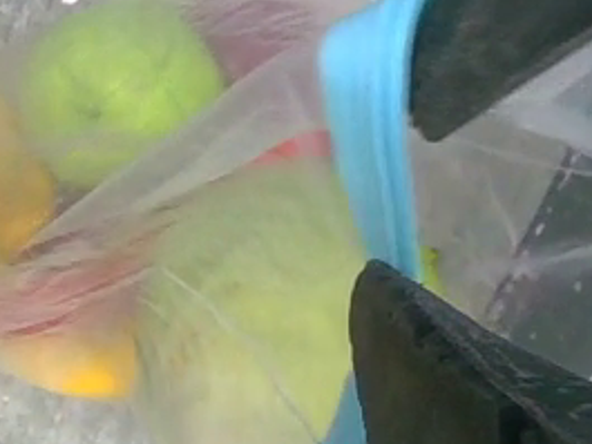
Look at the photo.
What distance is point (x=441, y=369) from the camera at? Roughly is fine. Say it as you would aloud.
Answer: Eleven centimetres
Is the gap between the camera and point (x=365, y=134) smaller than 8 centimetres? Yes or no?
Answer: No
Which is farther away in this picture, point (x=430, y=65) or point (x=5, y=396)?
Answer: Point (x=5, y=396)
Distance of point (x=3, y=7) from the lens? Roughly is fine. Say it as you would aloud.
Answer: Thirty-eight centimetres
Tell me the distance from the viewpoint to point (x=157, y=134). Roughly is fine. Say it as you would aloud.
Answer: Twenty-eight centimetres
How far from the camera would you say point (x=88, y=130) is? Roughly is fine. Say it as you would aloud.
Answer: Twenty-nine centimetres
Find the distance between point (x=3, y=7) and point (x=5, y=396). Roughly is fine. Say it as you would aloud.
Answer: Sixteen centimetres
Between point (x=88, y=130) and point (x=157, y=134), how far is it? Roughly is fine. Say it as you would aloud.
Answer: Two centimetres
